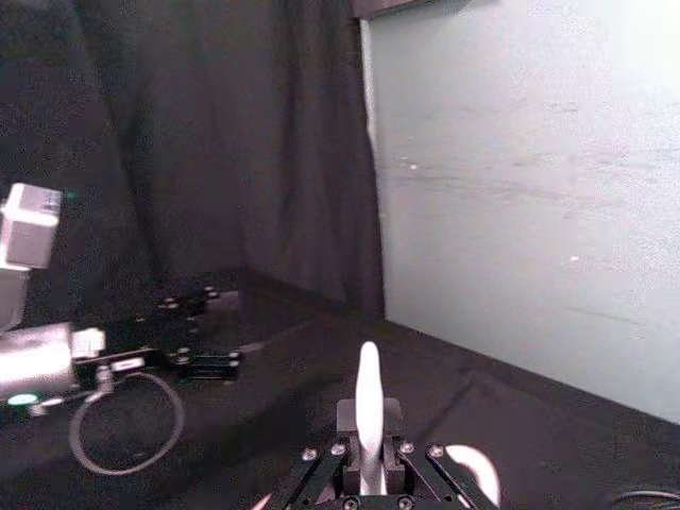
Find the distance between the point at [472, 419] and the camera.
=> Estimated at 41.4cm.
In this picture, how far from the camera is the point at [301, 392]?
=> The point at [301, 392] sits about 47.6cm away.
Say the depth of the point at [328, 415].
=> The camera is 43.7cm from the point at [328, 415].
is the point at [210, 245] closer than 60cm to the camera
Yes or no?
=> No
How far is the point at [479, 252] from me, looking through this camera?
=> The camera is 82.1cm from the point at [479, 252].
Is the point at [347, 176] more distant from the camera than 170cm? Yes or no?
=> No
